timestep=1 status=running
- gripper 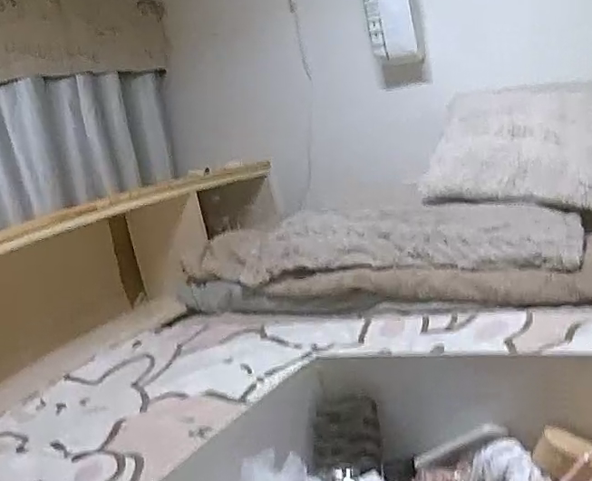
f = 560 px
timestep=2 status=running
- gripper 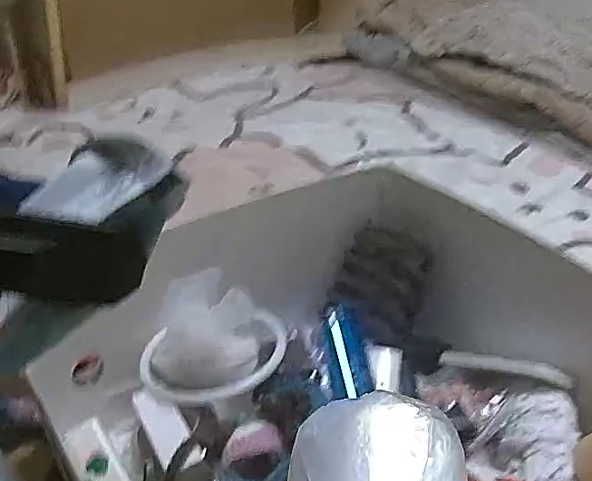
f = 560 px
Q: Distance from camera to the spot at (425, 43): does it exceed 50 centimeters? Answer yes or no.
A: Yes
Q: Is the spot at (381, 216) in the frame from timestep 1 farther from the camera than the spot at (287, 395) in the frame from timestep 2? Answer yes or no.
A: Yes
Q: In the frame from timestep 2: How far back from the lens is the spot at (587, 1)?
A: Approx. 108 centimeters
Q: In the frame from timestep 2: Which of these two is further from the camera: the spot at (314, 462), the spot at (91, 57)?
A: The spot at (91, 57)
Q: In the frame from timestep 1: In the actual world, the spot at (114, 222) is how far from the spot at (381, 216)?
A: Approx. 72 centimeters
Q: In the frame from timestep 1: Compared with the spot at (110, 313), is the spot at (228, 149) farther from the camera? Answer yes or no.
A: Yes
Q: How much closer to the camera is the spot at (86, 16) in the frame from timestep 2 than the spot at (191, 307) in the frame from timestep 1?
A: 27 centimeters
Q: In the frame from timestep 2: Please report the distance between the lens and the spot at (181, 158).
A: Approx. 68 centimeters
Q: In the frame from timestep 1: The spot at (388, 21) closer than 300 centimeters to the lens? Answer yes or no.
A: Yes
